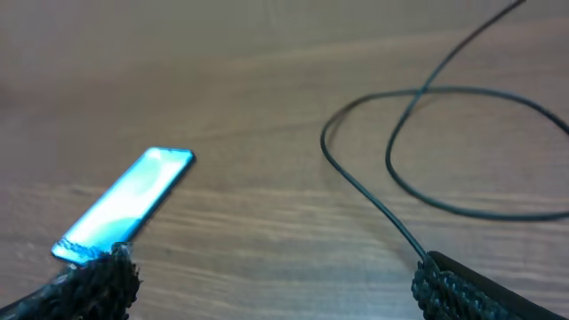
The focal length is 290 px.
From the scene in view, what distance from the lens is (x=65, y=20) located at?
0.634 meters

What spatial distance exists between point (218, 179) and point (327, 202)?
0.127 m

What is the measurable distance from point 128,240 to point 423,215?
0.267 m

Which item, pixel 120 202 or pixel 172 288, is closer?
pixel 172 288

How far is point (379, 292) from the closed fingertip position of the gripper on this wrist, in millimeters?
135

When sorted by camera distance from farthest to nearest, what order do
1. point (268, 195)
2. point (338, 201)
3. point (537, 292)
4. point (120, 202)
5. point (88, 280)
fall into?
point (120, 202), point (268, 195), point (338, 201), point (537, 292), point (88, 280)

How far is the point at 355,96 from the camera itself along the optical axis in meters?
0.390

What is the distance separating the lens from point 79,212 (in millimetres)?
326

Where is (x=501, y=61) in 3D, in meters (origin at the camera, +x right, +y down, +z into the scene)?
(0.294, -0.130, 0.381)

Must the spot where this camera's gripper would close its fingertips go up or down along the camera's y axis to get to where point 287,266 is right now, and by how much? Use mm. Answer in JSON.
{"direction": "down", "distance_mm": 49}

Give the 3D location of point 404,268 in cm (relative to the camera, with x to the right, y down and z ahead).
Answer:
(8.8, 7.9, 20.5)

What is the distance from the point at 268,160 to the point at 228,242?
4.21 inches

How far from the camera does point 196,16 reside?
0.567m

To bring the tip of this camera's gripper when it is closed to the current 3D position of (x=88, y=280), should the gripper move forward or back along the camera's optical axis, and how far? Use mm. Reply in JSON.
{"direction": "back", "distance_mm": 24}

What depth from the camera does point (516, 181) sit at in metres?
0.239

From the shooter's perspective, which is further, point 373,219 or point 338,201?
point 338,201

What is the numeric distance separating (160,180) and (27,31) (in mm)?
665

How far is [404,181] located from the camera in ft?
0.859

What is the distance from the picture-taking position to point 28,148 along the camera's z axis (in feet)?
1.569

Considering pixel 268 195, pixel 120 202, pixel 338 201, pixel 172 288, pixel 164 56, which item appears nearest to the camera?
pixel 172 288

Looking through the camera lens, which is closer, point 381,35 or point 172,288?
point 172,288

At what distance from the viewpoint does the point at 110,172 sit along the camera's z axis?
0.373 meters

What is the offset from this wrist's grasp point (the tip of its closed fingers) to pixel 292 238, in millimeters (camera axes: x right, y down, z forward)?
(9, 32, 149)

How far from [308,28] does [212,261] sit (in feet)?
1.495

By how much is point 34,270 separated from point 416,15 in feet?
2.036

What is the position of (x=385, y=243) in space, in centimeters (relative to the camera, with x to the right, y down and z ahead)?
(8.0, 6.6, 22.3)

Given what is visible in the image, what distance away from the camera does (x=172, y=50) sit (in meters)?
0.627
